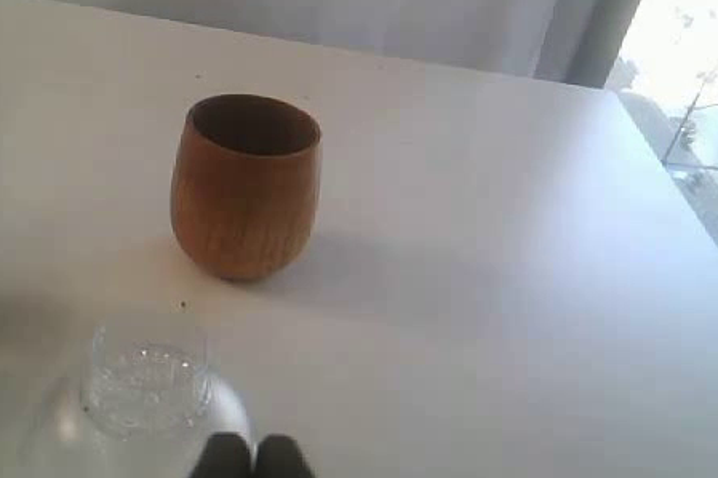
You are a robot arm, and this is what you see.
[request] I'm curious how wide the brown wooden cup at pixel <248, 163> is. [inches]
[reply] roughly 2.9 in
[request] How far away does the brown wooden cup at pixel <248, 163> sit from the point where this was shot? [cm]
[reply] Close to 36.6 cm.
